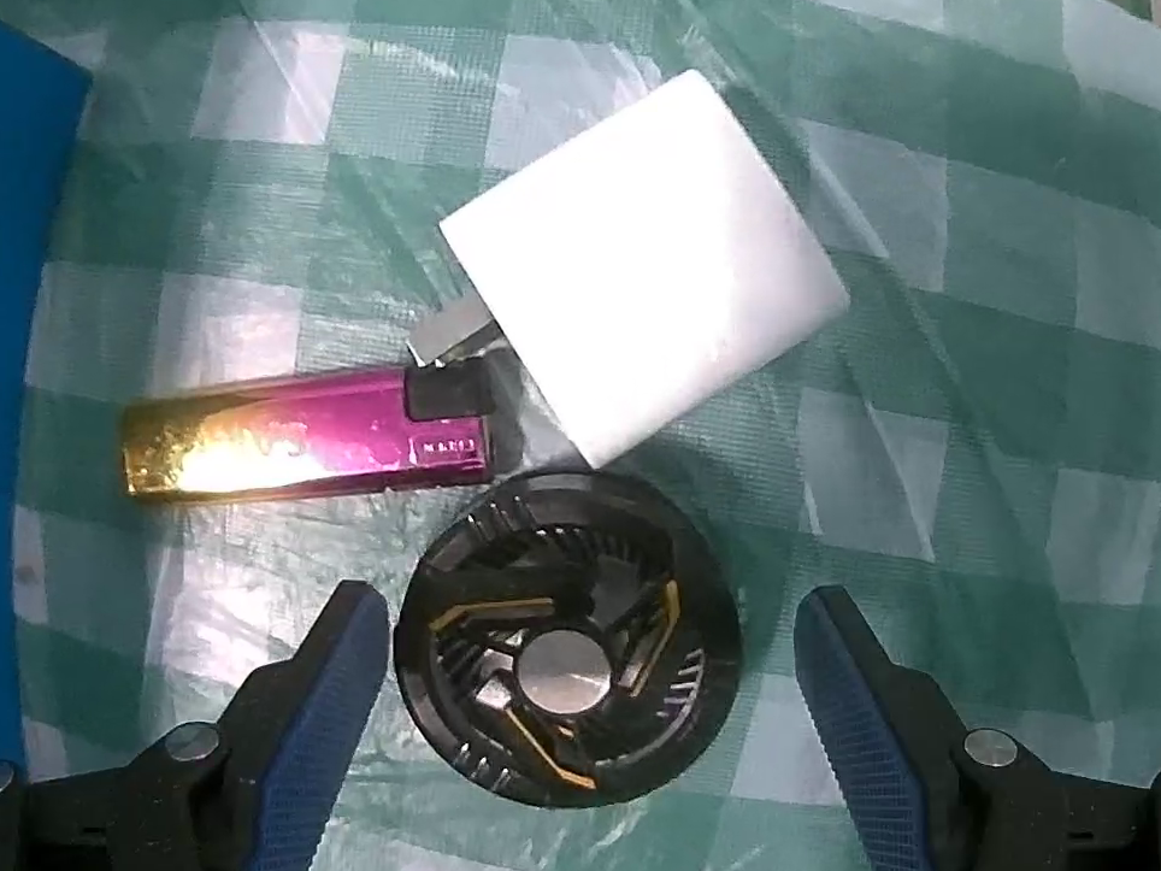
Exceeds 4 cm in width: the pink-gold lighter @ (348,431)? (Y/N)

N

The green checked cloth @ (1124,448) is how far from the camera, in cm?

13.4 cm

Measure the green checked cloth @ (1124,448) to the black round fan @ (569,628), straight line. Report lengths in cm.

12.7 cm

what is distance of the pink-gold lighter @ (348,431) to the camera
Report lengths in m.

0.129 m

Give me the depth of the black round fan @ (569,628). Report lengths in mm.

112 mm

